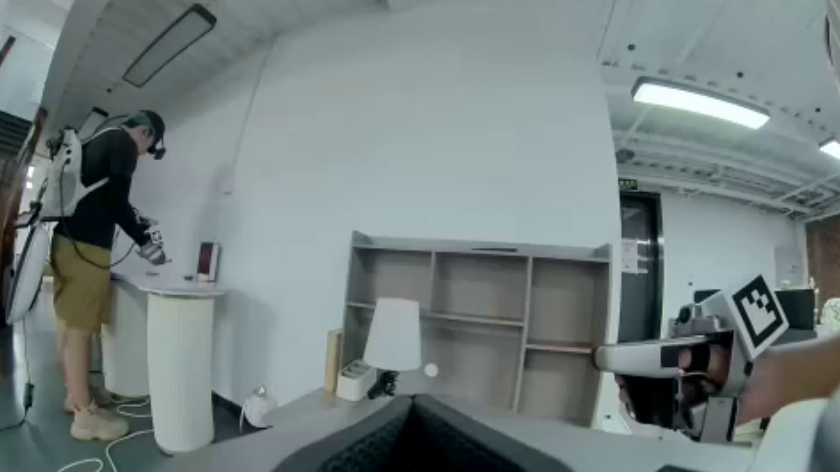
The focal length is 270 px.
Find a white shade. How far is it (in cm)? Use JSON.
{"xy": [395, 330], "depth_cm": 68.4}
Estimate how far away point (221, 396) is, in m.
1.31
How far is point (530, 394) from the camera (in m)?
0.86
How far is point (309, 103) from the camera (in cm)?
134.3
